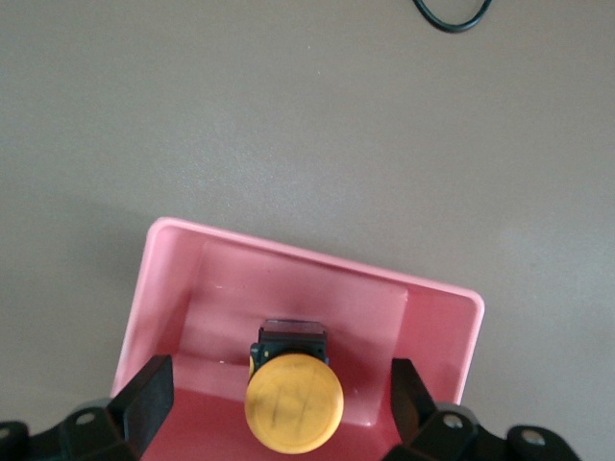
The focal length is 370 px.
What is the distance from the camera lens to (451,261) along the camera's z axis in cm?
23.0

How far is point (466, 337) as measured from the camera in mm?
169

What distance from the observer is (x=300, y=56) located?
0.22m

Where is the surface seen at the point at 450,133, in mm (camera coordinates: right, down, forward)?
(87, -61, 229)

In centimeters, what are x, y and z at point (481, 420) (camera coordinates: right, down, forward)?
(10.9, 11.9, 23.3)

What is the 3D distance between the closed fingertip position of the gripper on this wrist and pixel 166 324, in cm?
6.6

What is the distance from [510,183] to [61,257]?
274 mm

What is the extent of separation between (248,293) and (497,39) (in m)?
0.22

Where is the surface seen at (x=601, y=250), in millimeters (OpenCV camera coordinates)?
(188, 12, 237)

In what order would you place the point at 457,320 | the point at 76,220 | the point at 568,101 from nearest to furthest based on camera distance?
the point at 457,320 → the point at 76,220 → the point at 568,101

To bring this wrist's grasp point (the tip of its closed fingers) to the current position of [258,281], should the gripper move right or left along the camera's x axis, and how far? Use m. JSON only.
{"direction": "left", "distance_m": 0.020}

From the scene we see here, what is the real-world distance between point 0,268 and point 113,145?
0.10 metres

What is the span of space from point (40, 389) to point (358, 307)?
0.626 feet

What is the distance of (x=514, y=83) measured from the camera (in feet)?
0.76

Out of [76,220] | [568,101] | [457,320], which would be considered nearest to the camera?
[457,320]

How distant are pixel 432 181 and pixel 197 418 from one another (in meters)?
0.19

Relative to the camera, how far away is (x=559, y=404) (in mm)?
237

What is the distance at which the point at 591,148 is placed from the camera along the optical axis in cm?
23.6

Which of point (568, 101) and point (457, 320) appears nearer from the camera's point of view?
point (457, 320)

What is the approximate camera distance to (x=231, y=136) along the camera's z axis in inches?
8.61

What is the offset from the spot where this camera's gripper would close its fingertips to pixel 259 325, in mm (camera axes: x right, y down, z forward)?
(-19, -4, 58)

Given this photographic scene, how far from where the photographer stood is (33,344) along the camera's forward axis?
212 mm

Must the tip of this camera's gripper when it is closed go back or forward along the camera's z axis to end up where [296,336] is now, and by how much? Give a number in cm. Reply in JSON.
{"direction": "forward", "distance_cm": 2.2}

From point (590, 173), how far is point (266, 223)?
20.8 centimetres

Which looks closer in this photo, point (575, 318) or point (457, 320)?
point (457, 320)

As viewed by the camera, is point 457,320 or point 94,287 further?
point 94,287

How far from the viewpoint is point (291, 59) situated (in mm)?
221
